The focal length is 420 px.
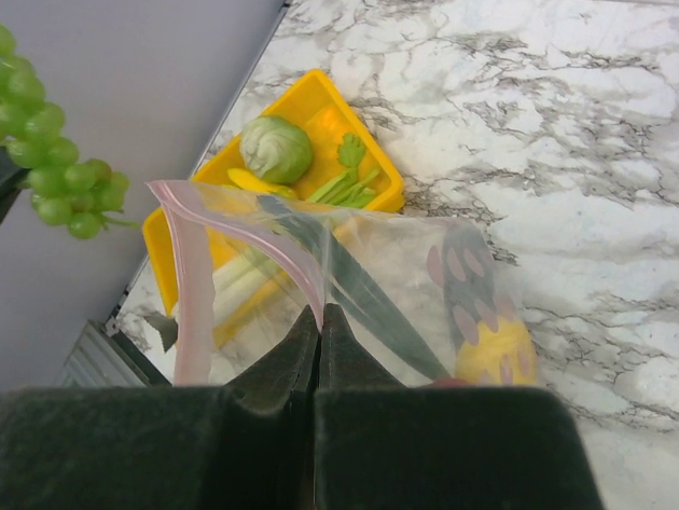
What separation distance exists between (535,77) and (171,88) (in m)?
0.562

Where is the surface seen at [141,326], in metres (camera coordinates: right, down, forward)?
(-0.331, 0.119, 0.706)

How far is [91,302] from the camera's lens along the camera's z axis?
0.763 metres

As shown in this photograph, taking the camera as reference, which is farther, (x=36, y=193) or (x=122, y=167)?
(x=122, y=167)

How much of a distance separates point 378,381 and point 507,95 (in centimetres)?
52.5

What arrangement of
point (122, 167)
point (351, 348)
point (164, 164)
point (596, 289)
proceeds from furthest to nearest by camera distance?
point (164, 164), point (122, 167), point (596, 289), point (351, 348)

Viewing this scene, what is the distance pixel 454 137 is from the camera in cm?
53.2

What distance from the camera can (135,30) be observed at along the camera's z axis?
634mm

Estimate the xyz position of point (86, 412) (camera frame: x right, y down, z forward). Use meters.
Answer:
(-0.020, 0.012, 0.033)

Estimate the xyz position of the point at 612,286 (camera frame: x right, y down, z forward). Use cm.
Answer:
(26.7, 3.1, 40.8)

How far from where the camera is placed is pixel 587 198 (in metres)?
0.440

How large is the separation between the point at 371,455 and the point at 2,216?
376mm

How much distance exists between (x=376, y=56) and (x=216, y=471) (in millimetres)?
674

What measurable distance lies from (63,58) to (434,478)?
731 mm

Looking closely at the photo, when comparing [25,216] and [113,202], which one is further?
[25,216]

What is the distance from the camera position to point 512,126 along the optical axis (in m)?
0.500

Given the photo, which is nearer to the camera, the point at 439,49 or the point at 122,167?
the point at 439,49

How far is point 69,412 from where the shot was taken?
33mm

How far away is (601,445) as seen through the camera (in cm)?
37.8

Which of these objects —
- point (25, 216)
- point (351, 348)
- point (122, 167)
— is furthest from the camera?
point (122, 167)

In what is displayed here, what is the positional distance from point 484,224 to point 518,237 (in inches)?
1.61

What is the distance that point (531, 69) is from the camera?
1.667ft

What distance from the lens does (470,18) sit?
0.569 meters
